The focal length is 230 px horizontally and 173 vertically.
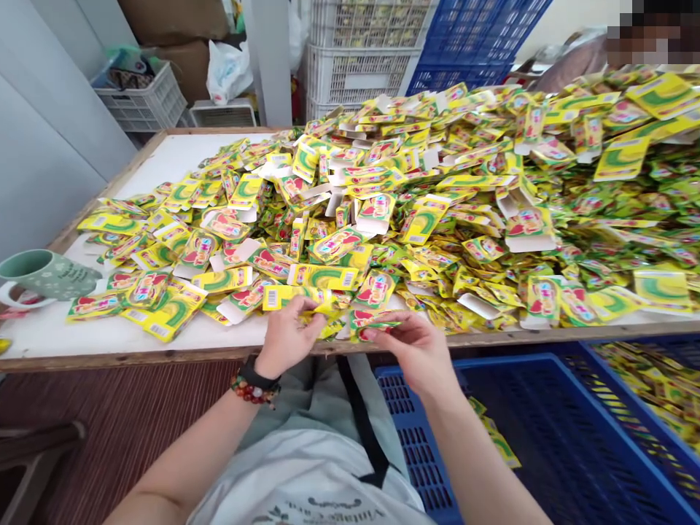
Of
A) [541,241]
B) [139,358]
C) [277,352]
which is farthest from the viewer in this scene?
[541,241]

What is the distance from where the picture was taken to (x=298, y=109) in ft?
6.006

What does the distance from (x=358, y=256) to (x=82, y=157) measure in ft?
4.786

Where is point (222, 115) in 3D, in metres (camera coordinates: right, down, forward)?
(-0.955, -1.471, 1.554)

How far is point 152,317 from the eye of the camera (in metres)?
0.328

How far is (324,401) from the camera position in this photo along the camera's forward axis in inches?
16.70

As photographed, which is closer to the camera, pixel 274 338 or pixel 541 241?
pixel 274 338

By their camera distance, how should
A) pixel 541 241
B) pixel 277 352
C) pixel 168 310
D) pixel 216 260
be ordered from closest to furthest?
pixel 277 352
pixel 168 310
pixel 216 260
pixel 541 241

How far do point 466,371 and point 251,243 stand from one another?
1.083 meters

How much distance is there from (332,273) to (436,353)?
0.681ft

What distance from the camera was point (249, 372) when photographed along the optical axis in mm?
248

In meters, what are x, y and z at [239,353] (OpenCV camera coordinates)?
(-0.169, 0.186, 0.323)

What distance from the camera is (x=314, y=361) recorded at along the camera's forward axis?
53.8 cm

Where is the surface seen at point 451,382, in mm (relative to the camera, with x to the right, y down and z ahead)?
(97, 160, 255)

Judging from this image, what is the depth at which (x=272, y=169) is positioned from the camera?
456 mm

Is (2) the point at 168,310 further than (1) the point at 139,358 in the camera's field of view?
Yes

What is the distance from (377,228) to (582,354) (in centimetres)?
80.4

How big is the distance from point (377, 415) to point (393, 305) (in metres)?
0.263

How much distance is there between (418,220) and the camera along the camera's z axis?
0.462m

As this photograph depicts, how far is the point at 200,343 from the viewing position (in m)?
0.348

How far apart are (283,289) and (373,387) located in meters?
0.340

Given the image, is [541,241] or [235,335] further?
[541,241]

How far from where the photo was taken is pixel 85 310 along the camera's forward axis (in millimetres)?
313
